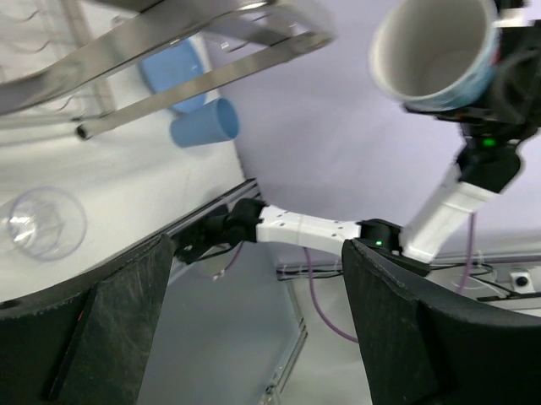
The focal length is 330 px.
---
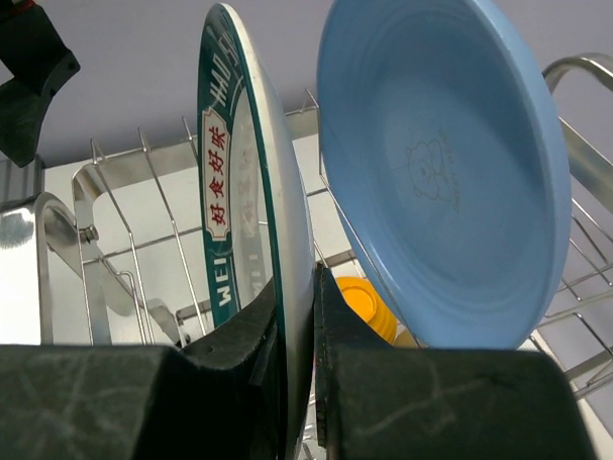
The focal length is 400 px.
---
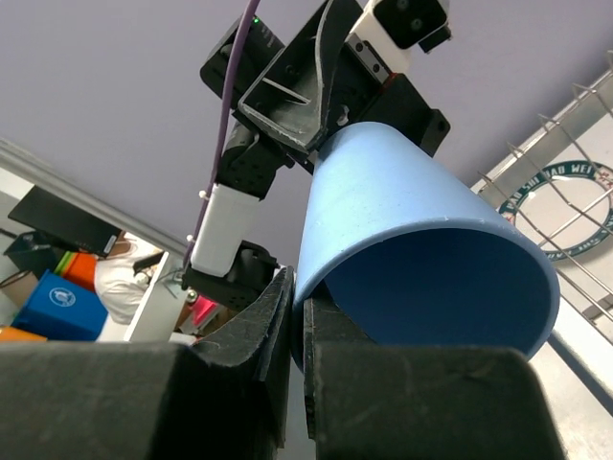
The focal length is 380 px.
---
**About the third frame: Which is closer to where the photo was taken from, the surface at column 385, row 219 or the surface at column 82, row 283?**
The surface at column 385, row 219

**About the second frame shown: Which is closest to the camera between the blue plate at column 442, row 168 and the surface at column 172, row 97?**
The blue plate at column 442, row 168

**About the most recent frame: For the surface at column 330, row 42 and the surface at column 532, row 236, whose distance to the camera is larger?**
The surface at column 532, row 236

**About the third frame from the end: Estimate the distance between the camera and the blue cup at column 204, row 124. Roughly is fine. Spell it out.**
Twenty-five inches

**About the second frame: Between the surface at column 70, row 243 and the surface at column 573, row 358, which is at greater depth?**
The surface at column 573, row 358

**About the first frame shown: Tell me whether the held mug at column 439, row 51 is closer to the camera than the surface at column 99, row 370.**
No

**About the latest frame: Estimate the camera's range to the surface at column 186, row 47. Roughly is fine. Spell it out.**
Twenty-five inches

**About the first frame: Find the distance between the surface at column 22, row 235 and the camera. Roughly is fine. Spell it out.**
Sixteen inches

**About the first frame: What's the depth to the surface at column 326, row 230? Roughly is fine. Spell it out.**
Twenty-five inches

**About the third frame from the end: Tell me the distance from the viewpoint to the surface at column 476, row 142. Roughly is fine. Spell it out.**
Seventeen inches

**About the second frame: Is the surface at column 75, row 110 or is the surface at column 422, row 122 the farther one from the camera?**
The surface at column 75, row 110

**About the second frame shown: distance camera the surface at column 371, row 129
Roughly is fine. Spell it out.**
Ten inches

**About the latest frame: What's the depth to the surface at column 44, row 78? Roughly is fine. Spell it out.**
Twenty-five inches

